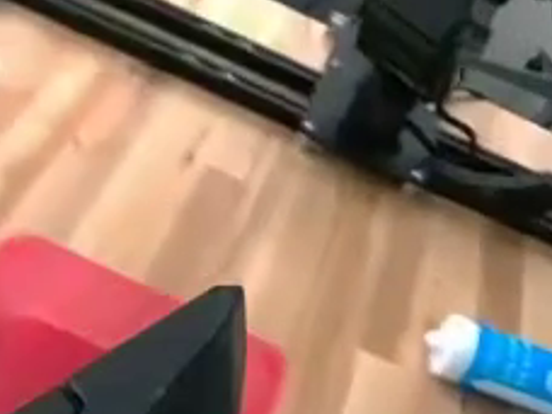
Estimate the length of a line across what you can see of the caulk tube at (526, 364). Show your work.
Real size ~ 4.7 cm
Opposite edges: (512, 403), (534, 344)
Size in the image = sqrt((534 - 512)**2 + (403 - 344)**2) = 63 px
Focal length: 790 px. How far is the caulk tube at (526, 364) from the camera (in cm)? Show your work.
Depth = focal length * real size / size in the image = 790 * 4.7 / 63 = 58.9 cm
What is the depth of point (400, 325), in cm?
62.2
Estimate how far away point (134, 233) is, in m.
0.581
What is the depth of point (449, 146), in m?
0.771
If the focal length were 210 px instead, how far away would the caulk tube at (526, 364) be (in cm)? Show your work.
Depth = focal length * real size / size in the image = 210 * 4.7 / 63 = 15.7 cm
